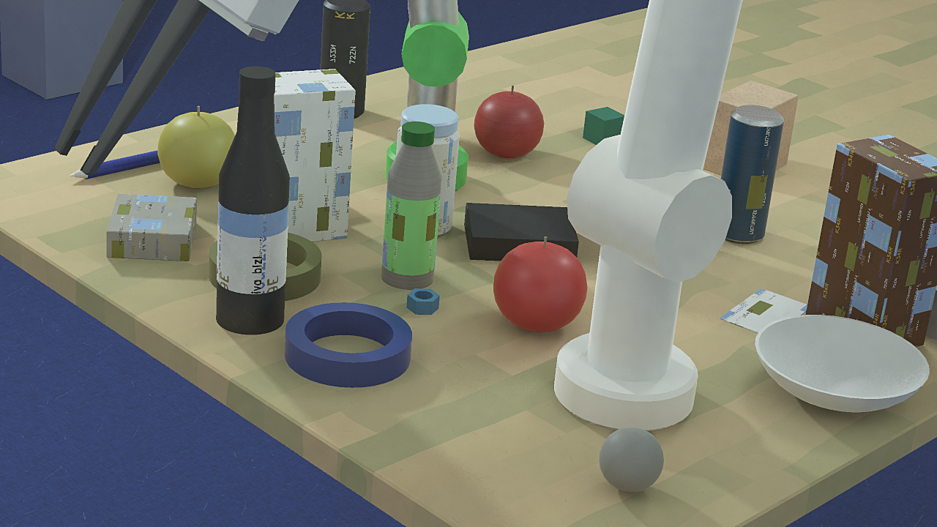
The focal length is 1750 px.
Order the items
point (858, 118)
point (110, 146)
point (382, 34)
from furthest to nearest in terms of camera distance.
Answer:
point (382, 34)
point (858, 118)
point (110, 146)

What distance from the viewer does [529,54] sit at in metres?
2.265

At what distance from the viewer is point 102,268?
161.6 centimetres

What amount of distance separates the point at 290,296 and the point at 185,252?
4.80 inches

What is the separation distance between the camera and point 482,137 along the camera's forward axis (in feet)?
6.278

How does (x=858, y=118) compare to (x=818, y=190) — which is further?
(x=858, y=118)

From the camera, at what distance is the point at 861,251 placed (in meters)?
1.565

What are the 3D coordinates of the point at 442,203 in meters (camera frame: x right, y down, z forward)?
(-0.025, -0.058, 1.714)

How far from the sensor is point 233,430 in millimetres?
2821

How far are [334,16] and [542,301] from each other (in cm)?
56.4

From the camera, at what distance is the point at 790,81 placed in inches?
88.67

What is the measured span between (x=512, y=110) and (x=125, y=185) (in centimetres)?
42.2

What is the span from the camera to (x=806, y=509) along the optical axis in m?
1.386

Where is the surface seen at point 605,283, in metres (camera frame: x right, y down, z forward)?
(0.110, 0.016, 1.412)

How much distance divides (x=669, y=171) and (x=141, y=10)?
19.59 inches

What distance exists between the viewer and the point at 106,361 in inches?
117.70

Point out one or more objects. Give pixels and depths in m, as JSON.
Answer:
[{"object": "bottle", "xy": [252, 215], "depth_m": 1.474}]

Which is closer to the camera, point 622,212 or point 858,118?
point 622,212
